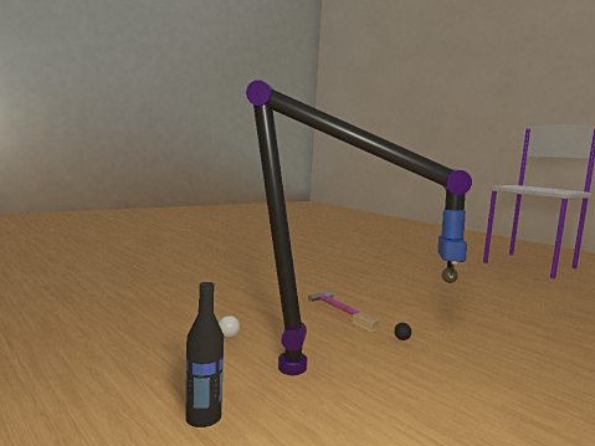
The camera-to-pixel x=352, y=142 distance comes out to 1051 millimeters.
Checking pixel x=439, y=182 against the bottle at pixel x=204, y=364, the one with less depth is the bottle at pixel x=204, y=364.
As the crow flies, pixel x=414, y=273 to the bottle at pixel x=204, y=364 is 1517 millimeters.
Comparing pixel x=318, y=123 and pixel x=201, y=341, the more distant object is pixel x=318, y=123.
